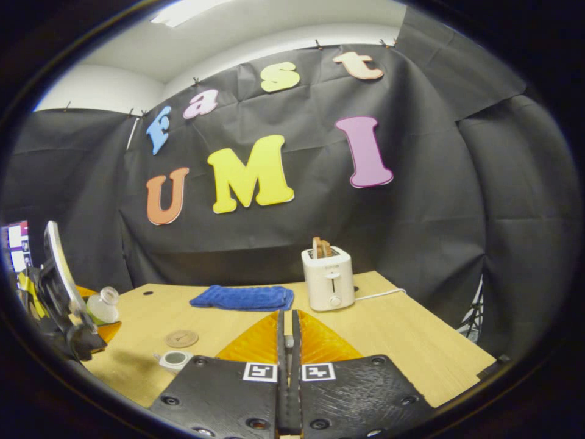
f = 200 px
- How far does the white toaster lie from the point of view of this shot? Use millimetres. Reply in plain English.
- I'd say 449 mm.
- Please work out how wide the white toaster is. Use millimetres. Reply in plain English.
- I'd say 117 mm.
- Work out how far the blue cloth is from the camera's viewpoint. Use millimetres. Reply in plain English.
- Around 596 mm.
